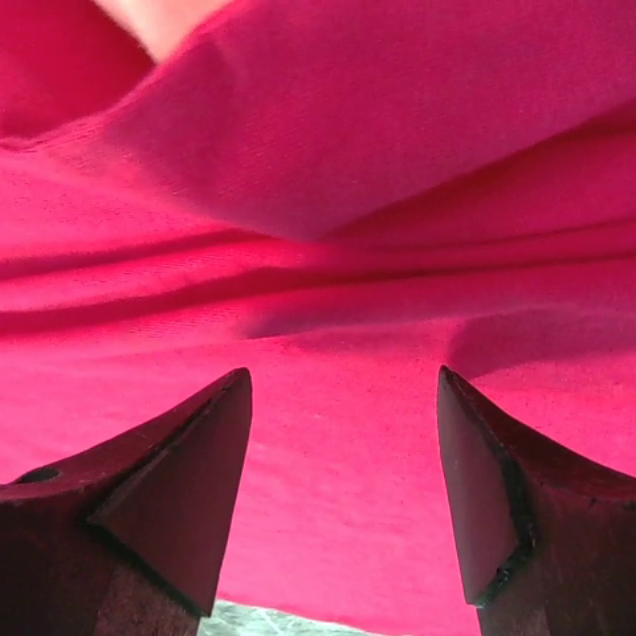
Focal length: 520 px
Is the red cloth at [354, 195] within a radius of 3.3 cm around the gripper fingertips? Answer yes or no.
No
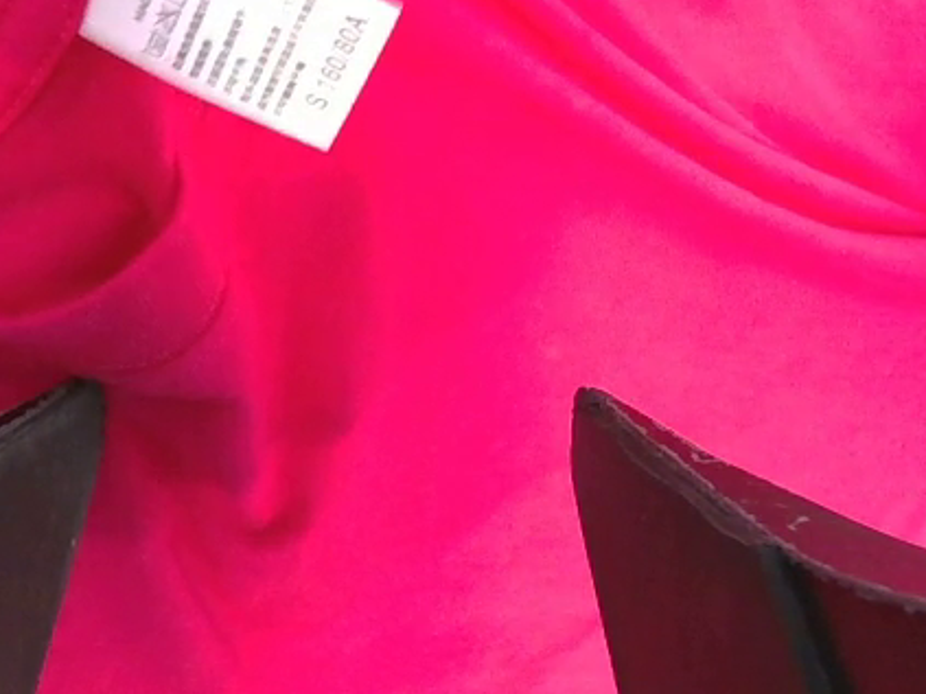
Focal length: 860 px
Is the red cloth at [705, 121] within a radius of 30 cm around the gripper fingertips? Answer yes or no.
Yes
